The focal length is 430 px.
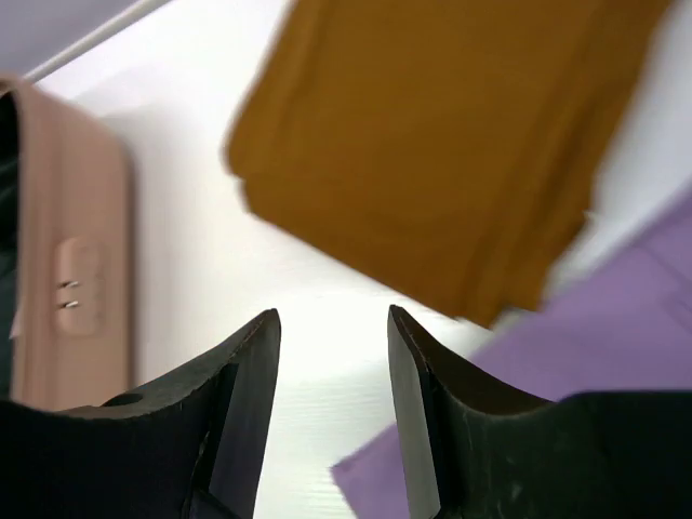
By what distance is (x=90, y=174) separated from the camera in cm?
37.4

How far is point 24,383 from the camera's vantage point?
11.72 inches

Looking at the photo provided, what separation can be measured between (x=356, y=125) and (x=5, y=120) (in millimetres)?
368

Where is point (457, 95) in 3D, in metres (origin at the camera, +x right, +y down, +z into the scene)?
(0.065, -0.099, 0.251)

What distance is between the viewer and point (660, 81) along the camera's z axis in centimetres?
23.7

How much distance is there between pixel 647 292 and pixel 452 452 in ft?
0.654

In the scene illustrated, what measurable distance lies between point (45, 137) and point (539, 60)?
14.42 inches

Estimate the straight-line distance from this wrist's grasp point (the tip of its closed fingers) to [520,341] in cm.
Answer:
13.5

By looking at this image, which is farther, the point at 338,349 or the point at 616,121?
the point at 338,349

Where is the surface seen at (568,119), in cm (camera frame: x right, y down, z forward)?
(11.5, -7.5, 22.2)

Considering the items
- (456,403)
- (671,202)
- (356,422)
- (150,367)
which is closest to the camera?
(456,403)

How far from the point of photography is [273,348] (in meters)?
0.137

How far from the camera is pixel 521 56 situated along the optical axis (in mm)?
235

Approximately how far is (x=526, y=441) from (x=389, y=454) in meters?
0.250

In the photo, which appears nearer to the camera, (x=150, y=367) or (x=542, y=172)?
(x=542, y=172)

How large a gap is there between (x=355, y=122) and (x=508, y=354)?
173 mm

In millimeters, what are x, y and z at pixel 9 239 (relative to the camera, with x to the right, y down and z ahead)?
(-396, -27, 493)

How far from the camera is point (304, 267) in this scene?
333 mm

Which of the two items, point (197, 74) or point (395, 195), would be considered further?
point (197, 74)

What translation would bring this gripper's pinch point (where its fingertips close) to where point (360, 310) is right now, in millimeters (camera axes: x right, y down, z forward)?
(14, 15, 157)

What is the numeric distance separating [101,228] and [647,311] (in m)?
0.403

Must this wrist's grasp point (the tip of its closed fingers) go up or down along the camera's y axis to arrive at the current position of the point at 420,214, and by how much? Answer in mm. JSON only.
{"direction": "up", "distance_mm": 48}

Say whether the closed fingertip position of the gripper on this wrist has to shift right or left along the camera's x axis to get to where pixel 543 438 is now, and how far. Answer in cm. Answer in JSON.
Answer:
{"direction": "right", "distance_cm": 2.4}

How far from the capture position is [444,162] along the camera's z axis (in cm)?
25.1

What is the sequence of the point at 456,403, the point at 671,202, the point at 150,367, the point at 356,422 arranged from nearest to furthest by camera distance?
the point at 456,403 < the point at 671,202 < the point at 356,422 < the point at 150,367

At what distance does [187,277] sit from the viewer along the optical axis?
15.36 inches

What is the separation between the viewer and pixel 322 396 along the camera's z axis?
31.2cm
